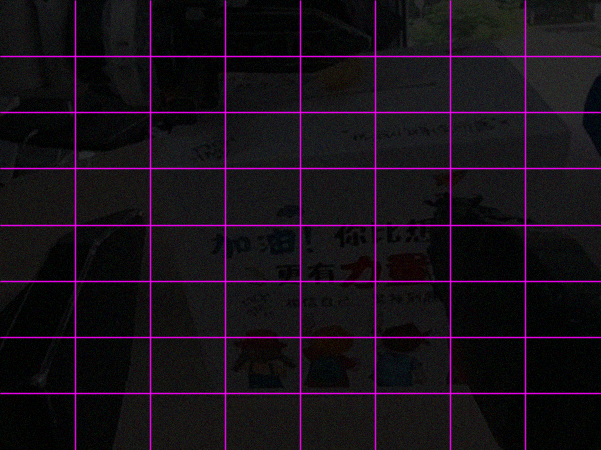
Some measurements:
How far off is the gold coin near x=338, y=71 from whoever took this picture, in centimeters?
It's about 26.5 cm away.
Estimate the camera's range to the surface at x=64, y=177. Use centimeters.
I'd say 54.2 cm.
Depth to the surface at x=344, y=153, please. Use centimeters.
Depth: 21.7 cm.
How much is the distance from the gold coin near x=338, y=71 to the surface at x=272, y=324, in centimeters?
I get 12.4 cm.
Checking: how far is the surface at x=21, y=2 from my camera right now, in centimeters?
Approximately 23.4 cm.
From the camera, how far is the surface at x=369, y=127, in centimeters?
Roughly 23.1 cm.
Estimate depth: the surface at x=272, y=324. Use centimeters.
Approximately 26.5 cm.
